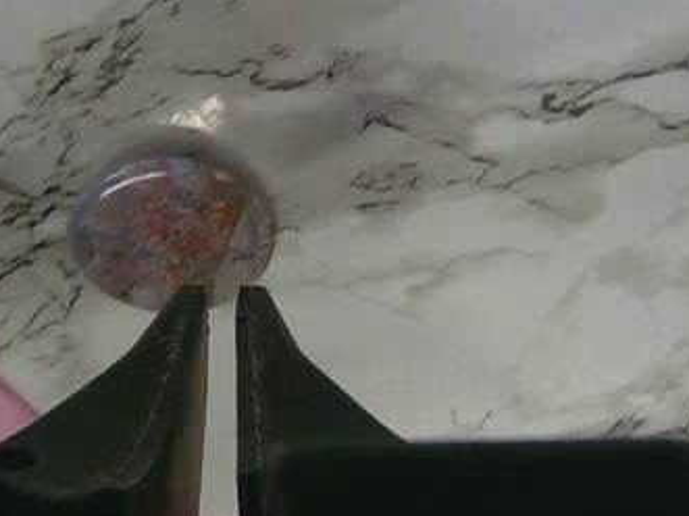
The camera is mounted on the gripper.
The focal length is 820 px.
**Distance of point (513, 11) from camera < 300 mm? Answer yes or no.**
Yes.

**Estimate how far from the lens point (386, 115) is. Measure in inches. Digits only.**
6.2

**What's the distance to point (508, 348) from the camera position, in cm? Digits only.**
19.7

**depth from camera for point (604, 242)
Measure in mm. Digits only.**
177

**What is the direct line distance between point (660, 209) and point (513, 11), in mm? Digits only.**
55

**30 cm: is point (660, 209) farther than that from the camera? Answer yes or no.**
No.

